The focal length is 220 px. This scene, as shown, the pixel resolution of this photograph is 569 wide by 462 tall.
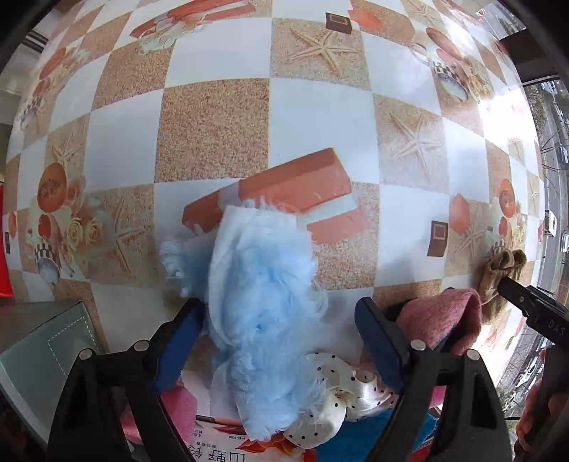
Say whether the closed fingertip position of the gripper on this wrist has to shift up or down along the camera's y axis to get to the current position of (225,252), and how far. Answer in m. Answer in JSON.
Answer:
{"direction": "up", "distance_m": 0.030}

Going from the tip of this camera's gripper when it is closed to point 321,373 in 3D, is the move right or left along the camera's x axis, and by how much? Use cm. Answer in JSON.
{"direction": "right", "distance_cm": 2.7}

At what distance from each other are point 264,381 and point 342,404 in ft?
0.175

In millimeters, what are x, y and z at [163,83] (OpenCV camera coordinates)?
(-74, -101, 96)

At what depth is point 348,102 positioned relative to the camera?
10.8 cm

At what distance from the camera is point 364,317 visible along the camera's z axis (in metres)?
0.103

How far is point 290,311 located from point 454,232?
0.450ft

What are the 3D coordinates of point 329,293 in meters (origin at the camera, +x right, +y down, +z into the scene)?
(0.030, 0.031, 0.126)

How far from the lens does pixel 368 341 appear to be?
0.310 ft

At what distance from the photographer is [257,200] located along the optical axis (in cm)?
11.5

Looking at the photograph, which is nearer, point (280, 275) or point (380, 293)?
point (280, 275)

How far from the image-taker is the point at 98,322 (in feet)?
0.391

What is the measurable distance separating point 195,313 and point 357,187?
11.1cm

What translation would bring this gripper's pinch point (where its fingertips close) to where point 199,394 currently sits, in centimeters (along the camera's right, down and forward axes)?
(-6.3, 8.6, 0.3)

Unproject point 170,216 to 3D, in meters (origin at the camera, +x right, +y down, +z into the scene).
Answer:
(-0.061, -0.015, 0.112)

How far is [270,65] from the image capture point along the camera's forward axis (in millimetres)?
100

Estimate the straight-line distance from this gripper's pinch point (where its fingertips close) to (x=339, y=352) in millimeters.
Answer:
59

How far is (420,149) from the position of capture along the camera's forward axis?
0.379ft

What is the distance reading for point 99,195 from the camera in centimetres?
10.5

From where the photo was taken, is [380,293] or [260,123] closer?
[260,123]

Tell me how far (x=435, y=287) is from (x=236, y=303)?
14.4 centimetres

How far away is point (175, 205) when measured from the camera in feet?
0.366

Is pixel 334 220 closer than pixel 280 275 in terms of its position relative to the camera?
No

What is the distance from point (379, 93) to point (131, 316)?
225 mm

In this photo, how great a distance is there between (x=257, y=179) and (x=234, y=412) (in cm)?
13.4
